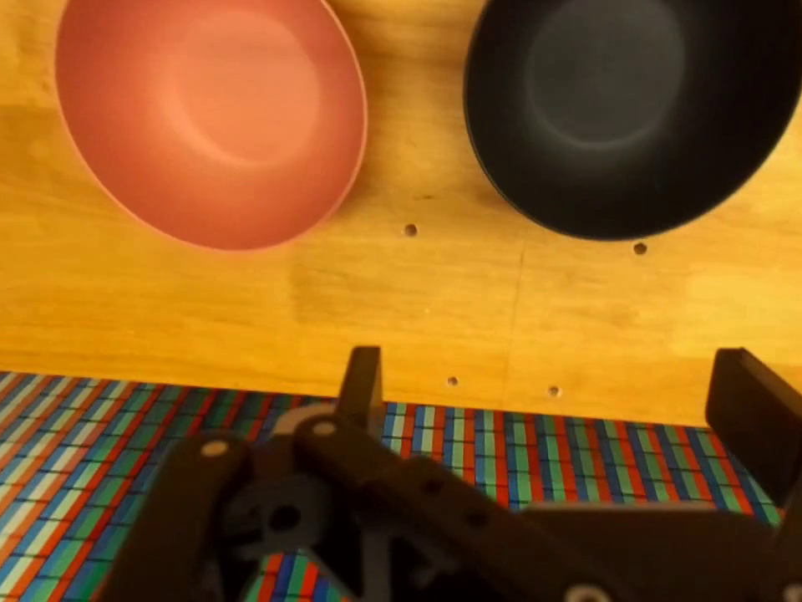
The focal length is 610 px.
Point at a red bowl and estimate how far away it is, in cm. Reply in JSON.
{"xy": [210, 86], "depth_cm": 38.8}
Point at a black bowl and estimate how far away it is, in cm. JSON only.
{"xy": [633, 93], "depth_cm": 37.6}
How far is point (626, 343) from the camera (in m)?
0.468
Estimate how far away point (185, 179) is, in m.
0.398
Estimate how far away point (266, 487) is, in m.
0.110
